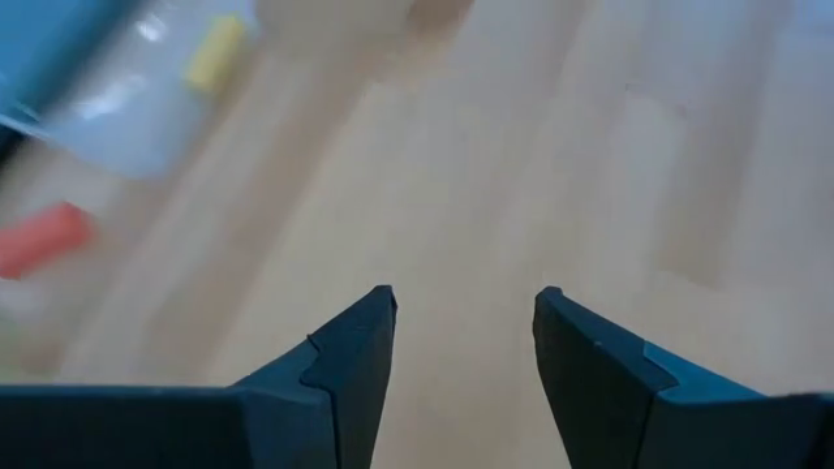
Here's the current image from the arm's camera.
[request] distance left right from fingers to the yellow bar block at (213, 63)? Reply in plain English.
[reply] The side-to-side move that centers the gripper on the yellow bar block at (213, 63) is 7.0 inches left.
[request] Given the wrist camera frame, should the end effector be moved up or down to point directly at the yellow bar block at (213, 63)? Reply in plain English.
[reply] To line up on the yellow bar block at (213, 63), the camera view shows the gripper should go up.
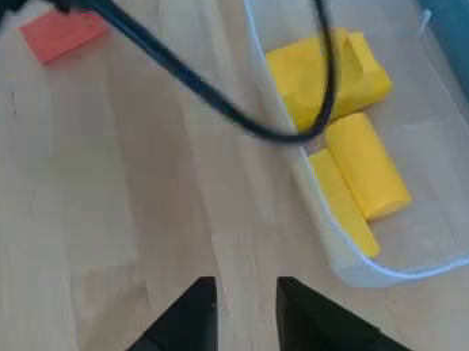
[request] distance left right from fingers to the red block at (58, 31)? Reply in plain English.
[reply] The side-to-side move that centers the gripper on the red block at (58, 31) is 5.1 inches left.
[request] Given the wrist camera frame, should the end effector be moved up or down to point directly at the red block at (58, 31)? Reply in plain English.
[reply] To line up on the red block at (58, 31), the camera view shows the gripper should go up.
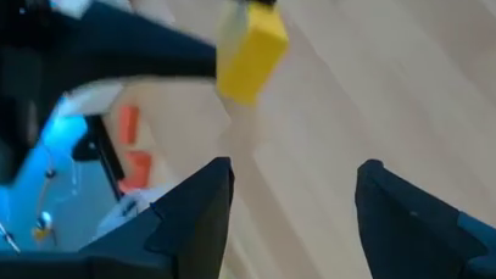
[request] distance left right from fingers to the yellow block at (251, 45)? Reply in plain English.
[reply] The side-to-side move that centers the gripper on the yellow block at (251, 45) is 0.5 inches left.
[request] Given the wrist camera frame, should the end effector be moved up or down to point directly at the yellow block at (251, 45)? Reply in plain English.
[reply] To line up on the yellow block at (251, 45), the camera view shows the gripper should go up.
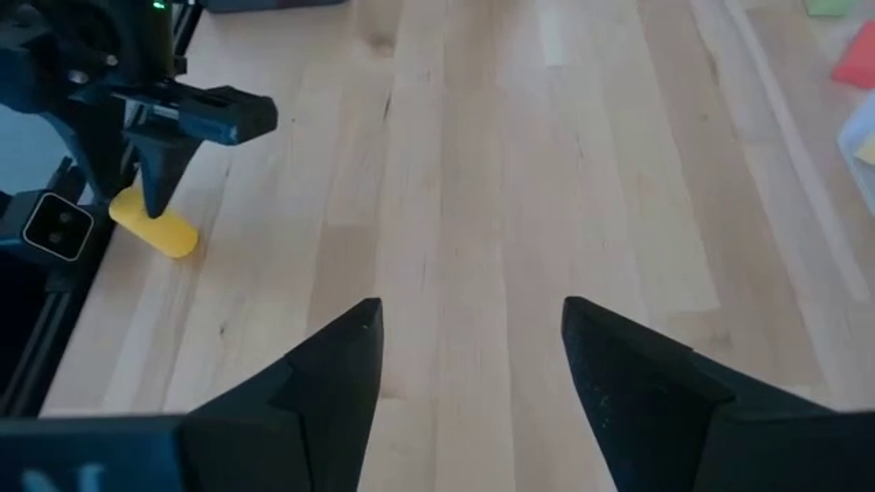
[request] distance left right from fingers to the smooth yellow block at (168, 233)? Reply in plain English.
[reply] The side-to-side move that centers the gripper on the smooth yellow block at (168, 233) is 8.7 inches left.
